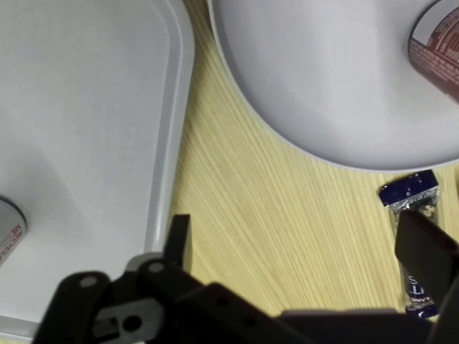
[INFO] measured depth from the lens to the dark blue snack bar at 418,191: 31.4 centimetres
